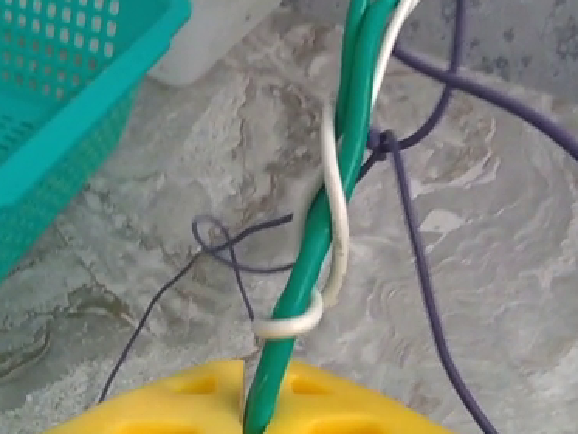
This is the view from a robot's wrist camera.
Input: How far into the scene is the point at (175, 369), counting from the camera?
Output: It's about 29.1 cm away.
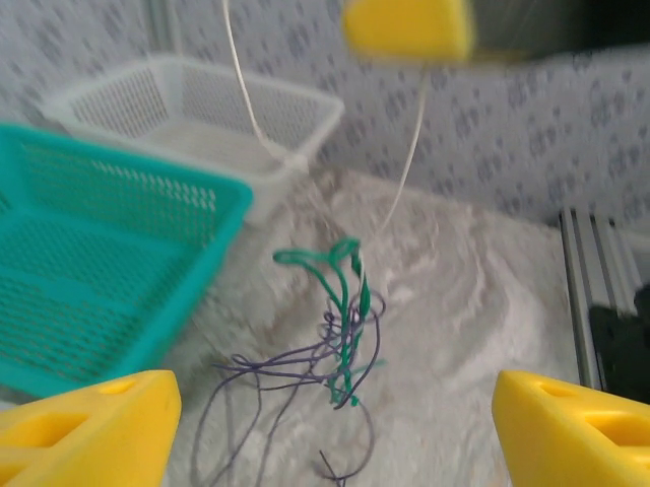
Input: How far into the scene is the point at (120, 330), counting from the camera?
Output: It's about 39.9 cm away.
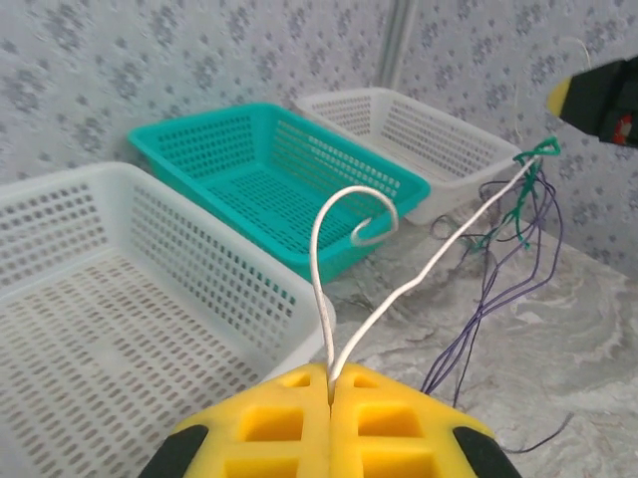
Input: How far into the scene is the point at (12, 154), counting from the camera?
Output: It's about 46.6 cm away.
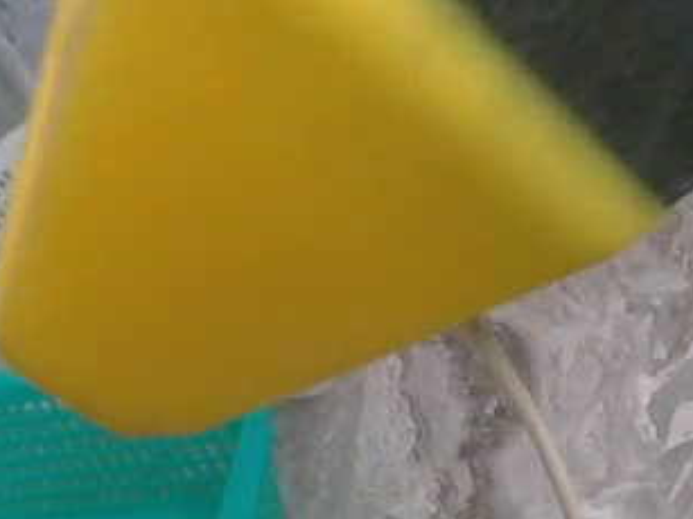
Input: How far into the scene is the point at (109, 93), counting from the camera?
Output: It's about 4.7 cm away.
